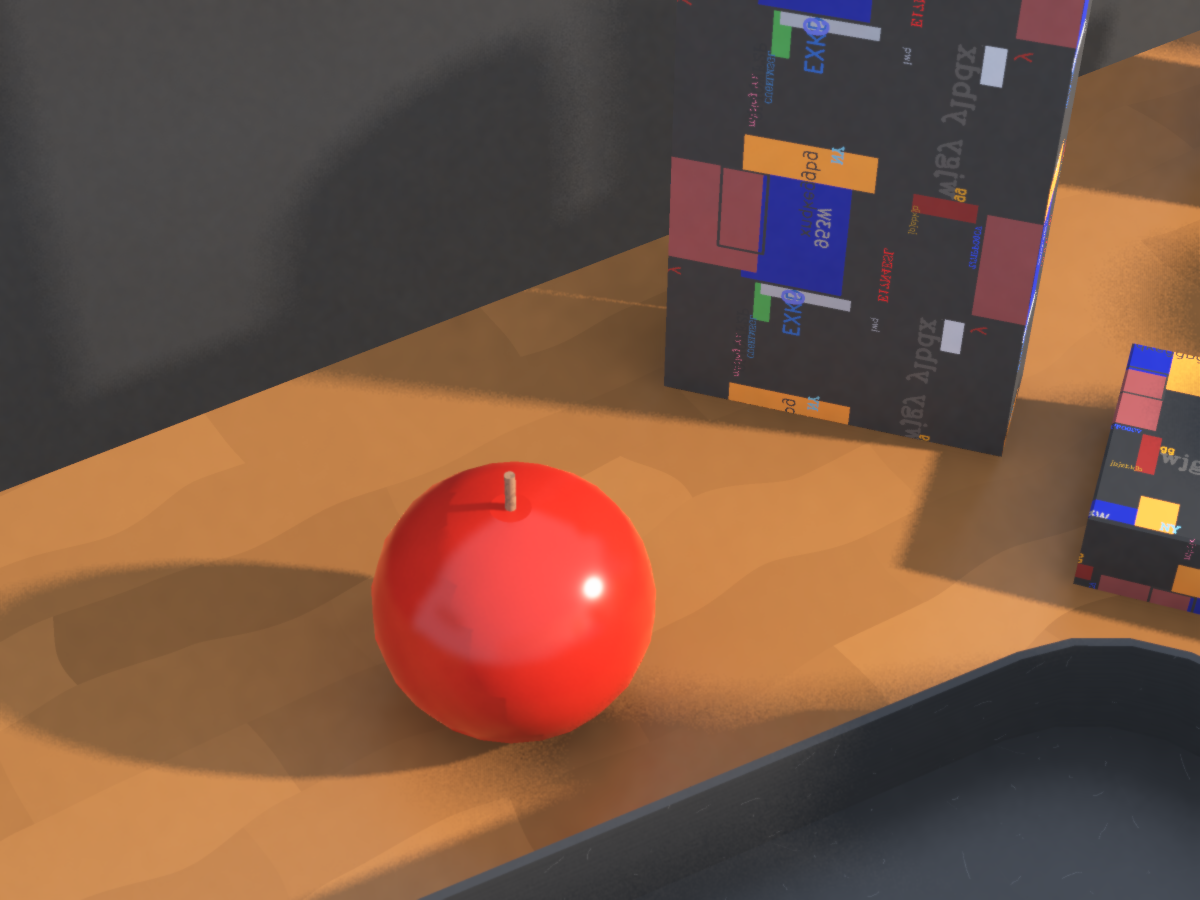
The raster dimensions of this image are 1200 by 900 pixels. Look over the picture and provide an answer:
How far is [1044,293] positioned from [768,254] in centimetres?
11.8

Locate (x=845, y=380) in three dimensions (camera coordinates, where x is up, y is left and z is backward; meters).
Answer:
(0.019, -0.068, -0.587)

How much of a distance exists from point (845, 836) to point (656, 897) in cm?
4.7

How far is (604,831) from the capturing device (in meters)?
0.45

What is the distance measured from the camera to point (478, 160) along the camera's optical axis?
826 millimetres

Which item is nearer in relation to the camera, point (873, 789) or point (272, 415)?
point (873, 789)

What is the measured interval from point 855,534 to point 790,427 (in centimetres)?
4.5

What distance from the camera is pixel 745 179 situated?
0.55 metres

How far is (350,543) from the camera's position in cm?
56.2

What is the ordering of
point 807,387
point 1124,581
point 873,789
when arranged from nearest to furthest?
1. point 873,789
2. point 1124,581
3. point 807,387

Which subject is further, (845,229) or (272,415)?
(272,415)

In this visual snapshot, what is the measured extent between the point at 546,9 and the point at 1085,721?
395 millimetres

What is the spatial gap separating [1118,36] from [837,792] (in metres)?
0.61

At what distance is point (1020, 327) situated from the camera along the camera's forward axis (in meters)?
0.56

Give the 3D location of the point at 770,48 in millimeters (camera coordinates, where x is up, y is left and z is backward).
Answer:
(100, -42, -524)

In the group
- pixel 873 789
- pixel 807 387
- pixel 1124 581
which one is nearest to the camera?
pixel 873 789

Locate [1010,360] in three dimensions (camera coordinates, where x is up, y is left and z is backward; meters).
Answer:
(0.024, -0.110, -0.564)

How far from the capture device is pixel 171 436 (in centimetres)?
59.3

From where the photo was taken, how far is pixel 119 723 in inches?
20.34

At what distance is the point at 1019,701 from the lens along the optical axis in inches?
19.74

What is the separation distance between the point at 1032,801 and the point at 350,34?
1.302ft

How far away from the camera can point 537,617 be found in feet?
1.55
